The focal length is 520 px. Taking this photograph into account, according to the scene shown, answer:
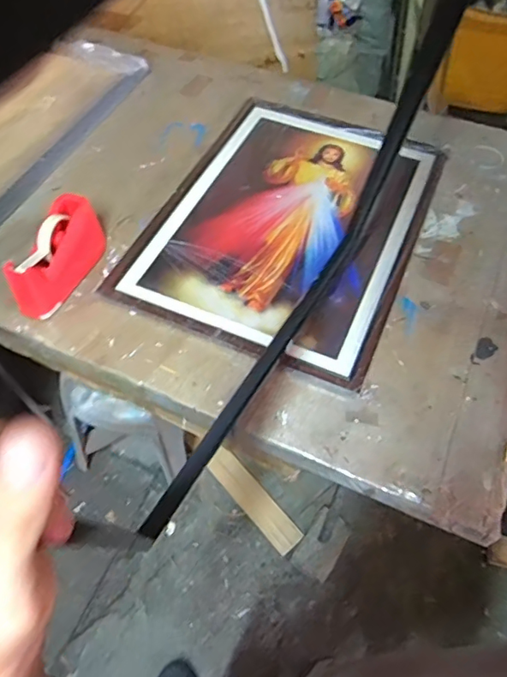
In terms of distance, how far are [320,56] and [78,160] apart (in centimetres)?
109.6

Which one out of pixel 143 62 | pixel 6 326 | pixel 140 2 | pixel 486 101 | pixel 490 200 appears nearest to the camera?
pixel 6 326

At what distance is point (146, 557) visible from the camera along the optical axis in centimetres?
146.3

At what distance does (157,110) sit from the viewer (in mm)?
1235

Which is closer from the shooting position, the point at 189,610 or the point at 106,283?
the point at 106,283

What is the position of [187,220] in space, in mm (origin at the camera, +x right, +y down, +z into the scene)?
(-129, -229, 1012)

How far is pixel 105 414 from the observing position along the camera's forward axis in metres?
1.178

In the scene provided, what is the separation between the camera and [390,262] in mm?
937

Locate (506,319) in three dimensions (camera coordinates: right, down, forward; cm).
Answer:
(43.1, -3.3, 88.9)

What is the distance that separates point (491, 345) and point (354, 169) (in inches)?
18.59

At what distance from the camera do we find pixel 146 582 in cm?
142.9

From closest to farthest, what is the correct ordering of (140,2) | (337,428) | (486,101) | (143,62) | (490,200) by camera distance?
(337,428) → (490,200) → (143,62) → (140,2) → (486,101)

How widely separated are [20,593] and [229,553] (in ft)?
4.644

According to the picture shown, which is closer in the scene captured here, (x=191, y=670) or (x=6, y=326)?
(x=6, y=326)

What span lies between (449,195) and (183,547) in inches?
44.97

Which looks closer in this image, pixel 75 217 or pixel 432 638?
pixel 75 217

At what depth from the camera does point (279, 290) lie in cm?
91.3

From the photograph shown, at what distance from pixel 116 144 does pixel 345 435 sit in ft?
2.700

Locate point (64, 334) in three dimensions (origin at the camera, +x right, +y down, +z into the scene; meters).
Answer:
(-0.317, -0.006, 0.875)

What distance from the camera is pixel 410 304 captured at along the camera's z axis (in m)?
0.914

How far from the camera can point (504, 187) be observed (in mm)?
1090

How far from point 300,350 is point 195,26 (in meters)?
1.444

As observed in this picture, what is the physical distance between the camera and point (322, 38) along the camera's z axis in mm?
1785
